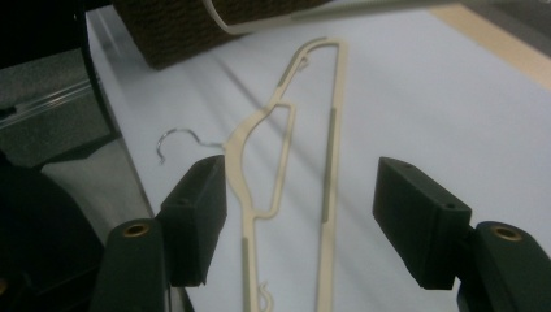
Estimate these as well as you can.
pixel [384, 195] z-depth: 9.5 cm
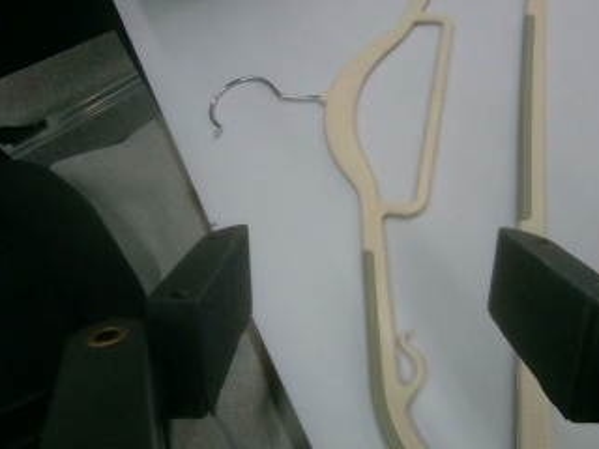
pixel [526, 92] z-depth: 22.7 cm
